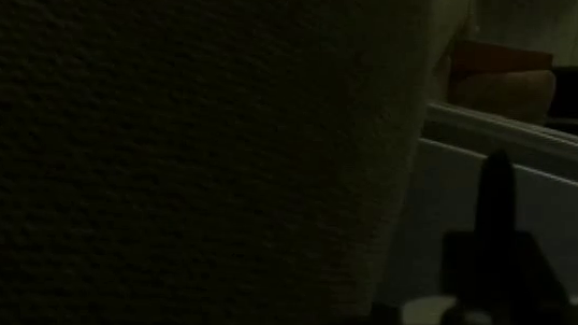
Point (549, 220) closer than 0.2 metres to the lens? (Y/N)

N.

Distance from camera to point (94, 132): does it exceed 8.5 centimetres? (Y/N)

Y.

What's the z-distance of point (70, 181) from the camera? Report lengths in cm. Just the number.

16.5

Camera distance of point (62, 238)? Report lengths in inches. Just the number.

6.3

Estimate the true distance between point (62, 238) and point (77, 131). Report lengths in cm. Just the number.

2.3

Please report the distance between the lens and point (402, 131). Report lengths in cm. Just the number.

27.4

